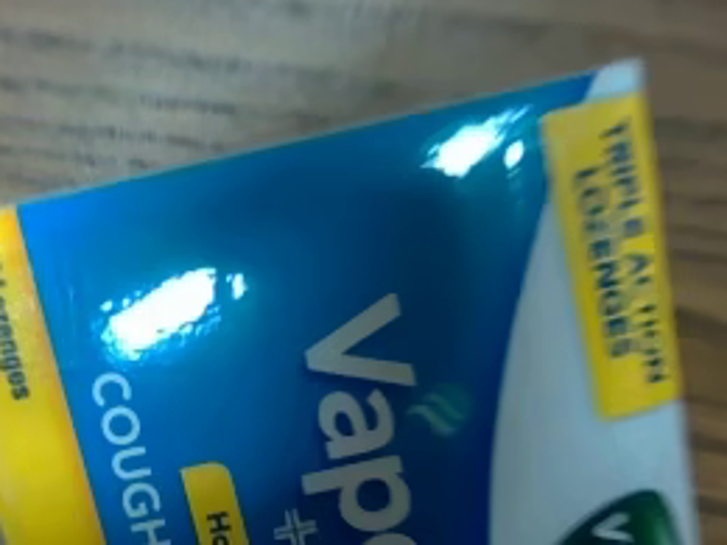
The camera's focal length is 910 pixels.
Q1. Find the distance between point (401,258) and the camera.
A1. 9.5 cm

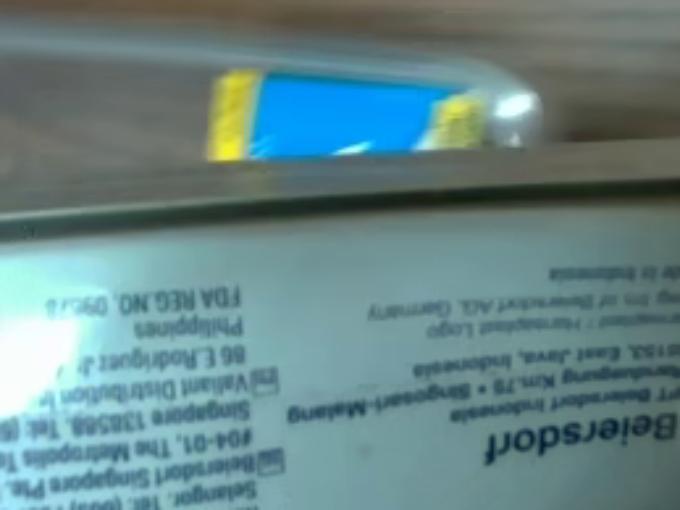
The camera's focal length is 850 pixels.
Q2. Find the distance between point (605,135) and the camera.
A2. 25.4 cm

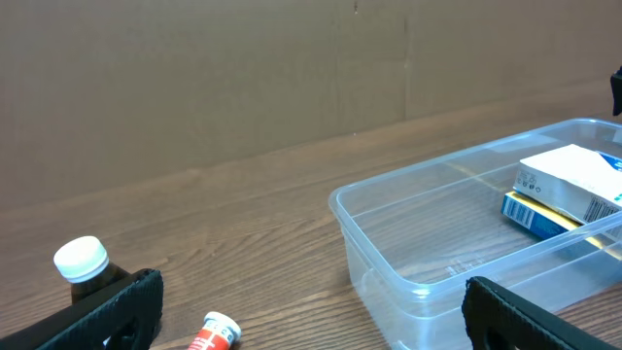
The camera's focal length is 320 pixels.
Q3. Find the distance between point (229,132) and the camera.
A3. 58.1 cm

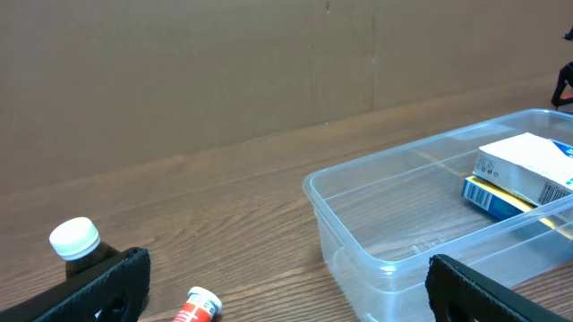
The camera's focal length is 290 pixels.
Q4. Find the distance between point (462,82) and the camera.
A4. 70.1 cm

